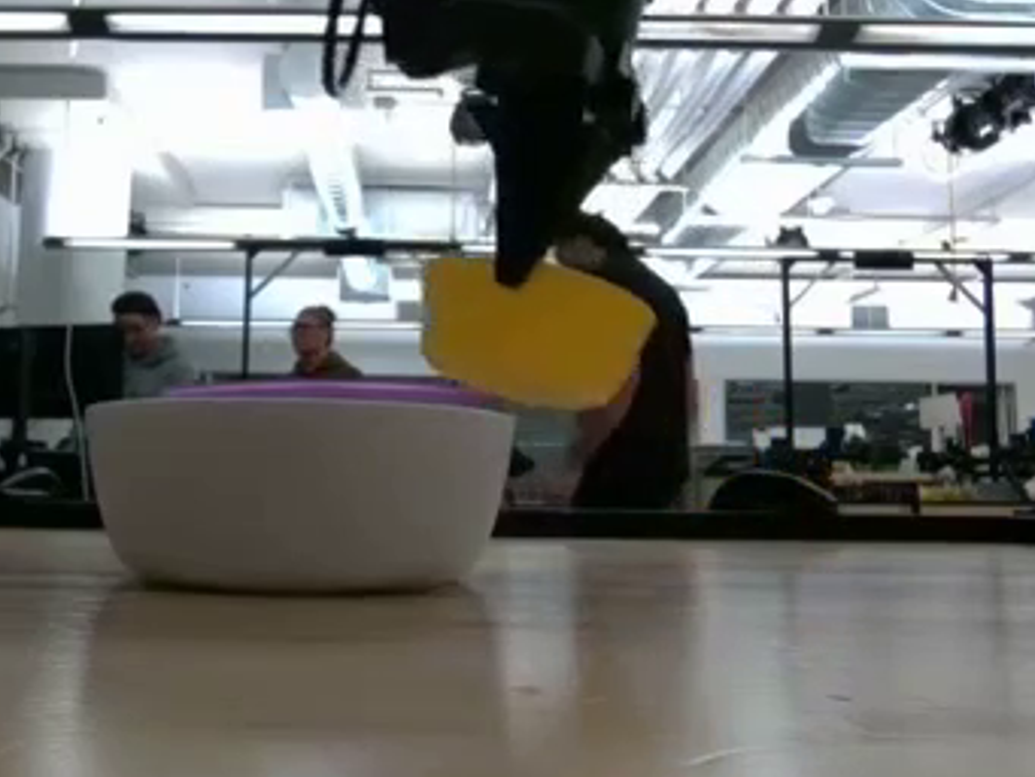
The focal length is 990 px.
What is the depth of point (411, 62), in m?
0.455
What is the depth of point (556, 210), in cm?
42.3
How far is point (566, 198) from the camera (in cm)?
41.9
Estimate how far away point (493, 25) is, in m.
0.347
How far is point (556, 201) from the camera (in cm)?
42.1
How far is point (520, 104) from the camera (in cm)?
40.3
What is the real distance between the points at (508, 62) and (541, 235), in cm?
9.8
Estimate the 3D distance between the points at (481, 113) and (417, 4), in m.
0.052
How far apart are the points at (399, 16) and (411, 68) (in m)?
0.051
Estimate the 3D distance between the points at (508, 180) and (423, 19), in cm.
7.6
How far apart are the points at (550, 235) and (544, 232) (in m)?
0.013
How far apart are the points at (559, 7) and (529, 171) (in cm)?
9.4
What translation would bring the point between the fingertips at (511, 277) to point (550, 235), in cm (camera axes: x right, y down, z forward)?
1.7, -1.8, -0.5
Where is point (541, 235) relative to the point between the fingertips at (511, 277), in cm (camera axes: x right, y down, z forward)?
1.2, -1.7, -1.6
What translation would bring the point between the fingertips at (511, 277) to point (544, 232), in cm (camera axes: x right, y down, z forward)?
1.3, -1.8, -1.7
